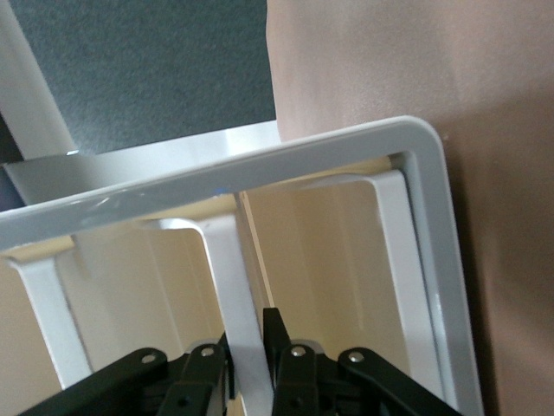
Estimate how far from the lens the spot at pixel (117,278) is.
14.2 cm
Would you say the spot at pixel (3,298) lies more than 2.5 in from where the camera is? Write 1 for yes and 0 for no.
1
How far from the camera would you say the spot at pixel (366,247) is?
14.7 cm
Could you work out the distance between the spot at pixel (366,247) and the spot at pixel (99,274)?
11.2 cm
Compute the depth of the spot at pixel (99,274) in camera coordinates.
13.6 cm
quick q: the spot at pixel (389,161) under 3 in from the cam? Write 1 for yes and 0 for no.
0
